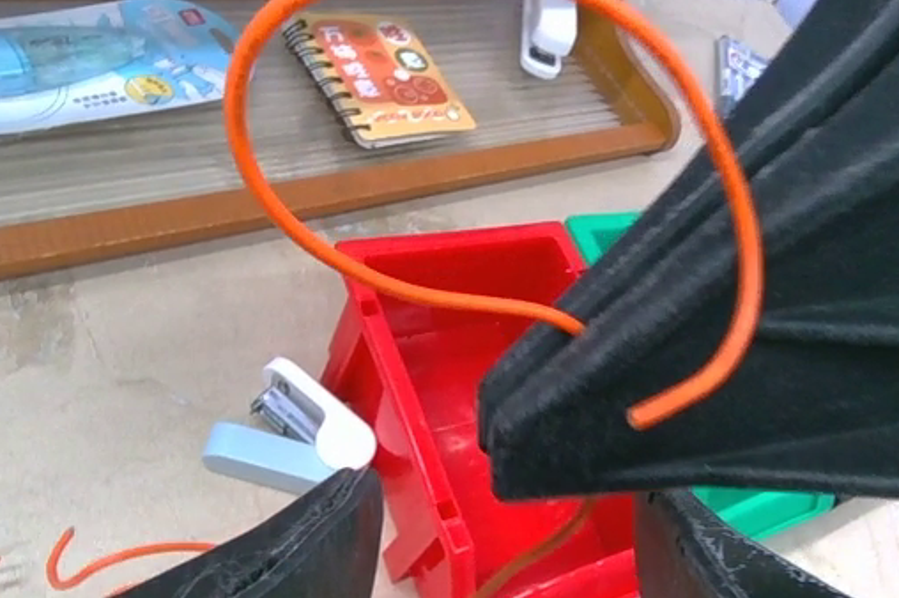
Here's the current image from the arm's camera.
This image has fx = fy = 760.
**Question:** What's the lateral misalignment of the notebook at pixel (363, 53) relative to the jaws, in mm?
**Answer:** 102 millimetres left

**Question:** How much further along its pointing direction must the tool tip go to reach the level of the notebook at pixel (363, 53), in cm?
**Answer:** 36.5 centimetres

